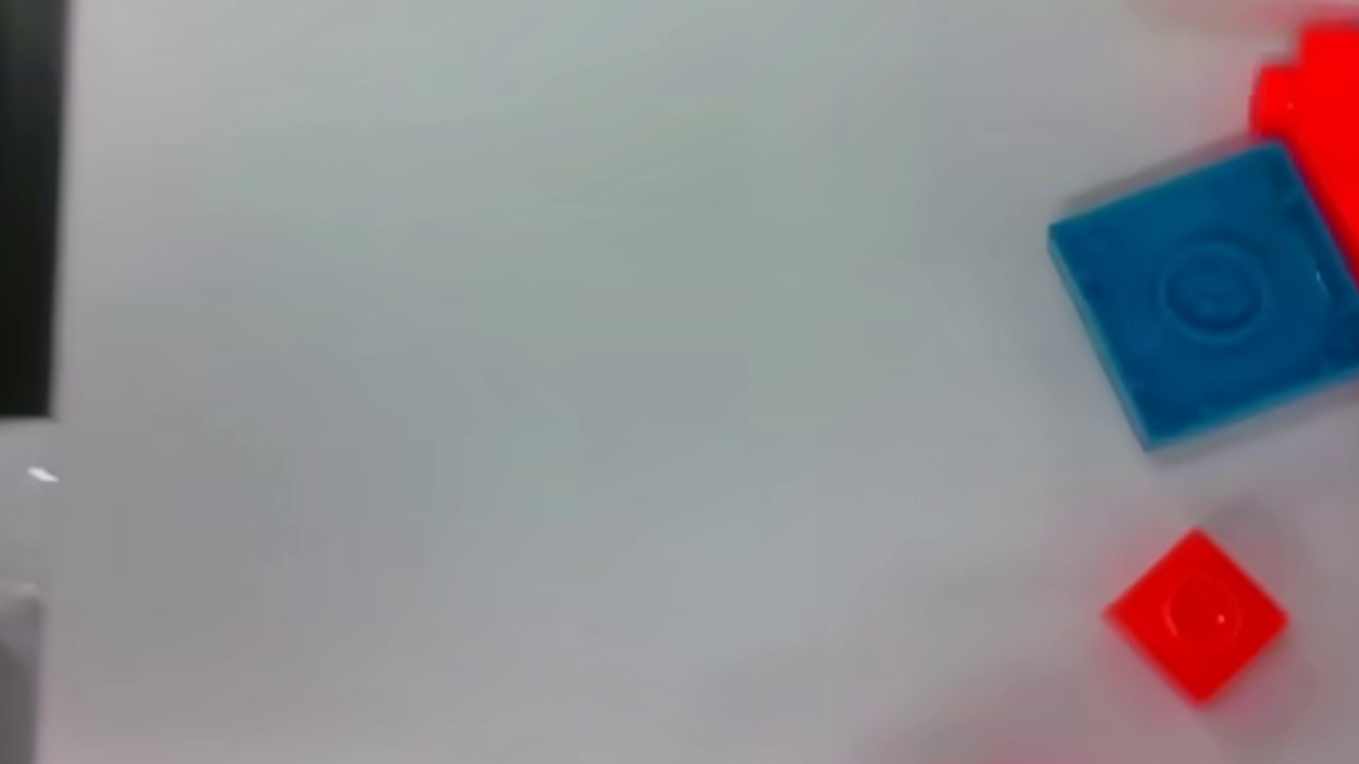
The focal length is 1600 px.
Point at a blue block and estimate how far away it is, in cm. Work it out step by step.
Position in the image: (1214, 286)
Edges: (1097, 350), (1335, 240)
Size in pixels = √((1335 - 1097)² + (350 - 240)²) = 262 px
True size ≈ 3.3 cm
Depth = focal length · true size / size in pixels = 1600 · 3.3 / 262 = 20.2 cm
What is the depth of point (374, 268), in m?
0.239
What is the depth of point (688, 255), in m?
0.230
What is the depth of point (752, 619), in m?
0.214
